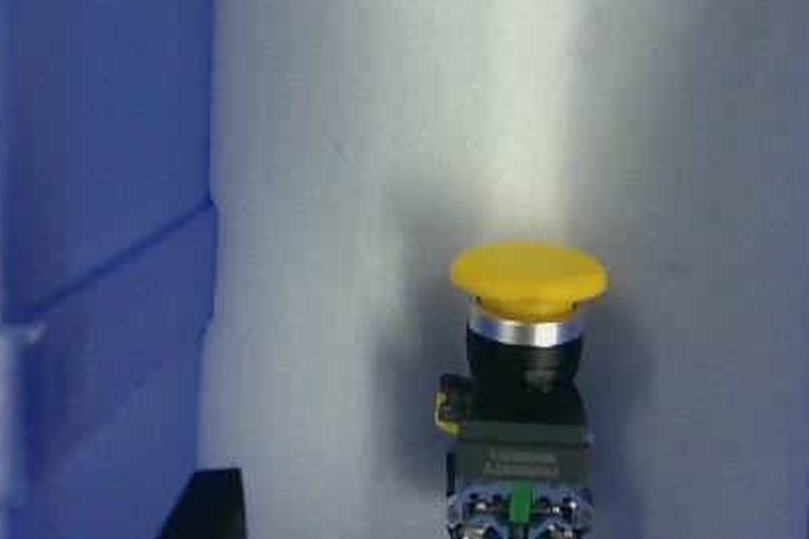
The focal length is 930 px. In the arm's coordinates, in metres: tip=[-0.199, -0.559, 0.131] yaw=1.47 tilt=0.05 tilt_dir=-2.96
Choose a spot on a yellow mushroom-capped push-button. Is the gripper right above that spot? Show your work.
Yellow mushroom-capped push-button: pixel (519, 281)
Spot straight below the gripper: (509, 381)
Error right in the picture: about 0.003 m
Error up in the picture: about 0.024 m
Picture right, in the arm's axes = (cos(yaw), sin(yaw)) = (cos(1.47), sin(1.47)) = (0.101, 0.995)
Picture up, in the arm's axes = (-sin(yaw), cos(yaw)) = (-0.995, 0.101)
Move = error right * picture right + error up * picture up = 0.003 * (0.101, 0.995) + 0.024 * (-0.995, 0.101) = (-0.024, 0.005) m
Target = tip + move = (-0.199, -0.559) + (-0.024, 0.005) = (-0.223, -0.554) m
Length of the move = sqrt((-0.024)^2 + 0.005^2) = 0.025 m
Lined up (within 0.02 m)? 0.025 >= 0.02, so no
